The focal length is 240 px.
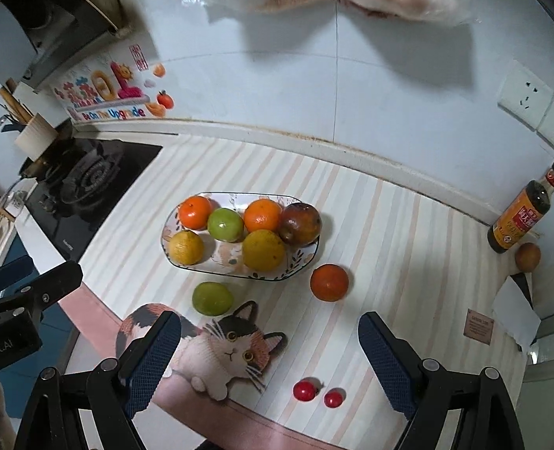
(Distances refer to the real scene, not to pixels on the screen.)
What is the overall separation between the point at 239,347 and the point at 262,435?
0.462 ft

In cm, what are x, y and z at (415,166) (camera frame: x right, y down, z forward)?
(26.9, -11.8, 41.0)

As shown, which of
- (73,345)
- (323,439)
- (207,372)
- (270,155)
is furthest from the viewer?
(73,345)

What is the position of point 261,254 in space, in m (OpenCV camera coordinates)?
(-0.021, 0.040, 0.332)

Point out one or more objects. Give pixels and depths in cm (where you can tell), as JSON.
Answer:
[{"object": "small brown fruit", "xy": [527, 256]}, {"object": "oval patterned plate", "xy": [302, 262], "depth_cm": 36.0}, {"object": "sauce bottle", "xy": [521, 215]}, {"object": "green fruit", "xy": [213, 298], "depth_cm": 32.0}]

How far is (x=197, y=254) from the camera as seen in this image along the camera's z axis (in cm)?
36.5

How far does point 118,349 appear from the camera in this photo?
0.321 m

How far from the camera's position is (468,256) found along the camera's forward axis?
0.356 m

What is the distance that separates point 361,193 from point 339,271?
191mm

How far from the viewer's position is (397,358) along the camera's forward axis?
0.072 metres

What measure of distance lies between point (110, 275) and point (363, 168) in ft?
1.830

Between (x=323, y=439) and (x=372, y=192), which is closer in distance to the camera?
(x=323, y=439)

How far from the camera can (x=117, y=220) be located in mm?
478

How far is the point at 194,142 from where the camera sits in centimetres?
58.6

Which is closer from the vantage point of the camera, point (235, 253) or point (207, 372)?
point (207, 372)

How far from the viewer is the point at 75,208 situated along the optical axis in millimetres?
522

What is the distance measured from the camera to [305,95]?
0.399 meters

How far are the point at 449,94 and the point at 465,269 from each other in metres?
0.301
